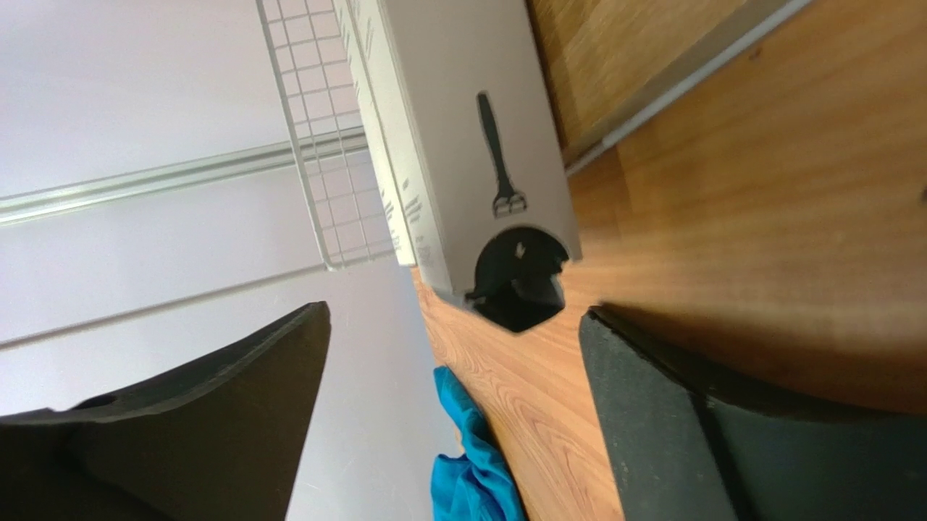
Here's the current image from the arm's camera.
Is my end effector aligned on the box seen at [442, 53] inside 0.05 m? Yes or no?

No.

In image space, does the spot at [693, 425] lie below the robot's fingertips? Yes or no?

Yes.

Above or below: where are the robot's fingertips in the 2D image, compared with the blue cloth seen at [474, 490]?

Above.

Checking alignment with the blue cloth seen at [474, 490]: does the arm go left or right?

Right.

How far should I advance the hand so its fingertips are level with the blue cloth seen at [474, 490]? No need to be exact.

2 cm.

